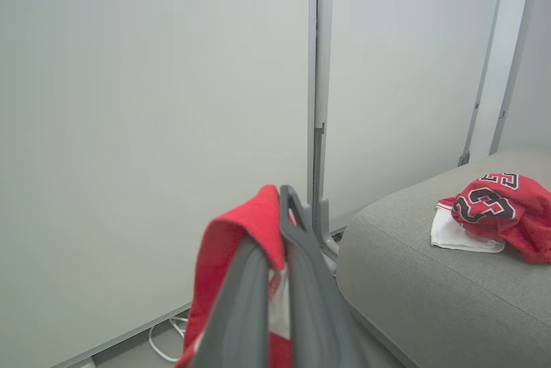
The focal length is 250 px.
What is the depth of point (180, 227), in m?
0.604
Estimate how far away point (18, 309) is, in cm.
45.8
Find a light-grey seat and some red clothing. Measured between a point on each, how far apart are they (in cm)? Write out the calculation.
Light-grey seat: at (461, 309), depth ≈ 38.2 cm
Red clothing: at (505, 208), depth ≈ 37.3 cm
Difference across the image ≈ 17.2 cm
Depth difference = 38.2 - 37.3 = 0.9 cm
Straight-line distance = √(difference across the image² + depth difference²) = √(17.2² + 0.9²) = 17.2 cm
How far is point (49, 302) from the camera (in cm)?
48.6
